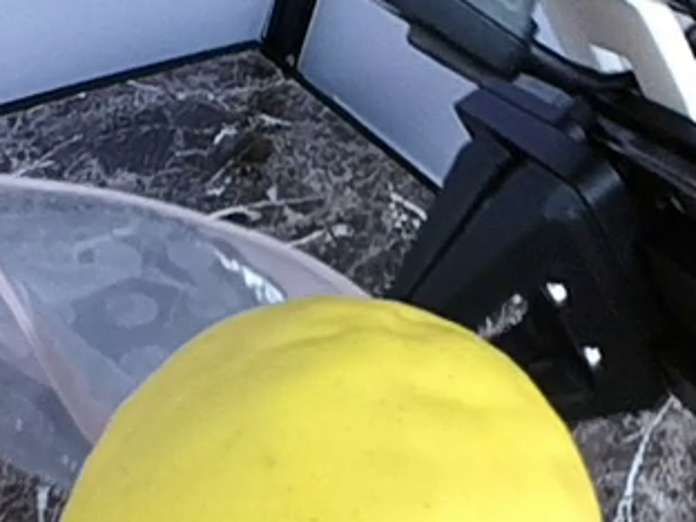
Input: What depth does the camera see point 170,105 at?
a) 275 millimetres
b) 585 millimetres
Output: b
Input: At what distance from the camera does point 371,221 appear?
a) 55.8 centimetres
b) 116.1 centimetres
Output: a
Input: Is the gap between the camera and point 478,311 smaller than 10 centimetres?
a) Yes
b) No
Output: b
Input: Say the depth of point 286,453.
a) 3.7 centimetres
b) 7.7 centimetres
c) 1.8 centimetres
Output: b
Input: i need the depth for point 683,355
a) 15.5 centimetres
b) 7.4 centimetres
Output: a
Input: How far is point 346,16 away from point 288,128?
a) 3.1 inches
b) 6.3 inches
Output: b
